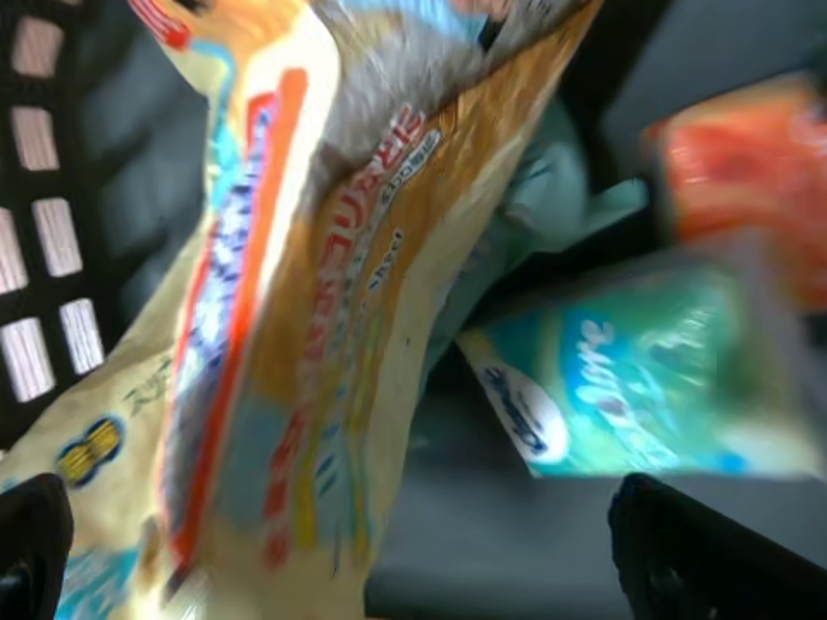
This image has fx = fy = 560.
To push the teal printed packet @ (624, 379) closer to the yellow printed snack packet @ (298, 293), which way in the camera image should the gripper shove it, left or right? left
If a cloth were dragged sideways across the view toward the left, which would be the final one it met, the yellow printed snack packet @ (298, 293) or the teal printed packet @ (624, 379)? the yellow printed snack packet
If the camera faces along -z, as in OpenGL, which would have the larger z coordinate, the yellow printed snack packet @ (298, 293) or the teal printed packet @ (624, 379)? the yellow printed snack packet
